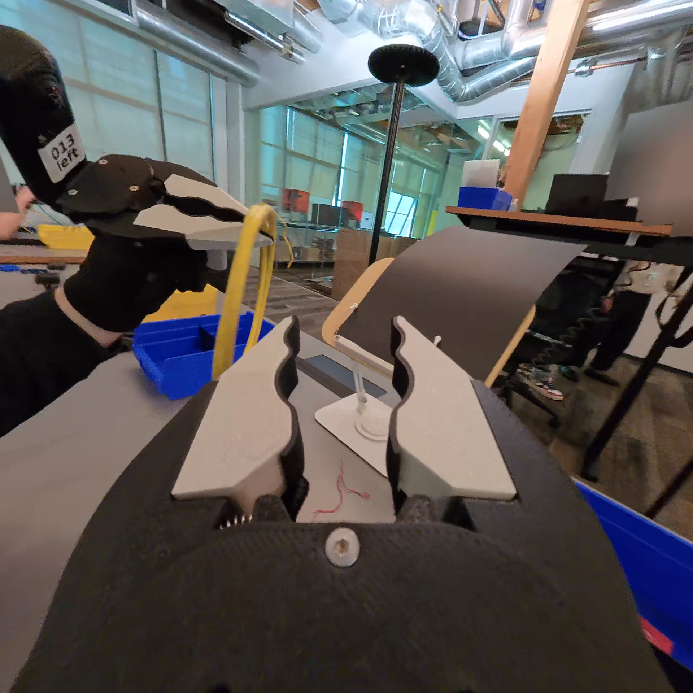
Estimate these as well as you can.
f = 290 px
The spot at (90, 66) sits 3571 mm from the camera.
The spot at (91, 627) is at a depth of 43 mm.
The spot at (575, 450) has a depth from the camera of 1746 mm.
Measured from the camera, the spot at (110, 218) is 225 mm away.
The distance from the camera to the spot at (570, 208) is 1434 mm.
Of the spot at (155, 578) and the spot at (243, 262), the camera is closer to the spot at (155, 578).
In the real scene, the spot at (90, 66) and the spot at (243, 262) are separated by 5716 mm, point to point.
